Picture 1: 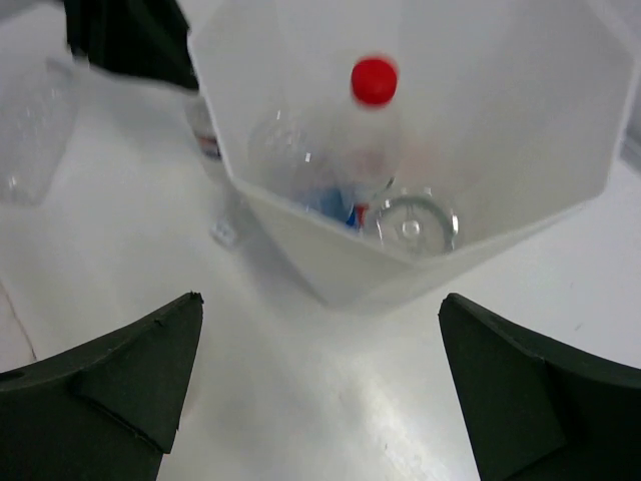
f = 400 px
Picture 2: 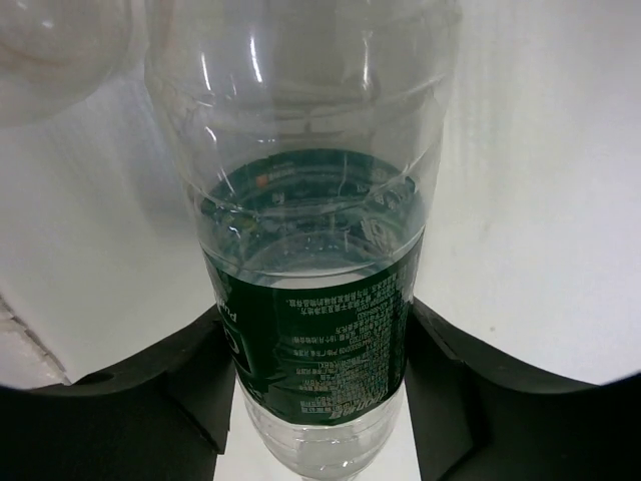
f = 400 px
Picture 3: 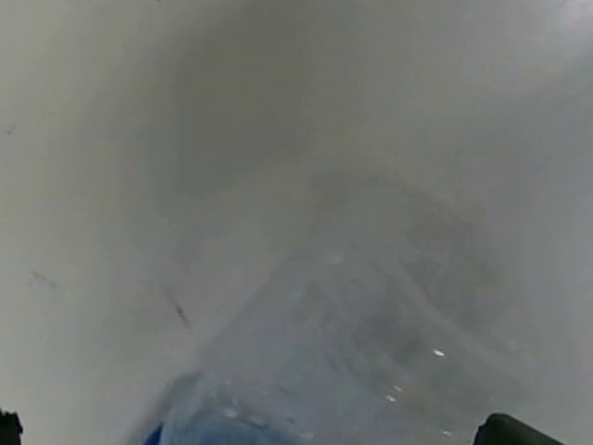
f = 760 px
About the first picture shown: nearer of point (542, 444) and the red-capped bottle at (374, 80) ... Point (542, 444).
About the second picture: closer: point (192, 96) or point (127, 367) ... Point (127, 367).
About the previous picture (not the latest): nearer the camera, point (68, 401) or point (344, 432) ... Point (68, 401).
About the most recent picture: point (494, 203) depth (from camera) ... 20.0 centimeters.
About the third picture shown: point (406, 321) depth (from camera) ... 21.6 centimeters.
